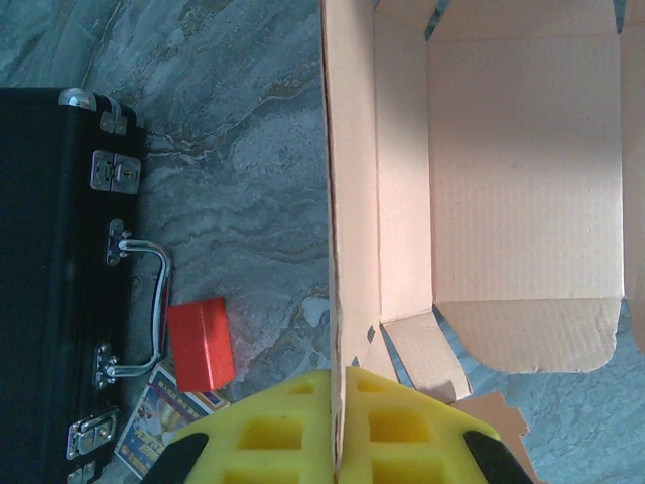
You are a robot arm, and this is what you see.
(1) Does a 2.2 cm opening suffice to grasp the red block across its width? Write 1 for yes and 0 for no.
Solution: 0
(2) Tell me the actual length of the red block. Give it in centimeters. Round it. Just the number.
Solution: 6
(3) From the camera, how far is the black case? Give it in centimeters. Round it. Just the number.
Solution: 26
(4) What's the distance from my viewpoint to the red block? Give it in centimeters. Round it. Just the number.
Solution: 26
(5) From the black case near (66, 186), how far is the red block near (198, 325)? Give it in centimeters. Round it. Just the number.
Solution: 13
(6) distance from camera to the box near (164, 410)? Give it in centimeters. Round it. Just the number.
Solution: 29
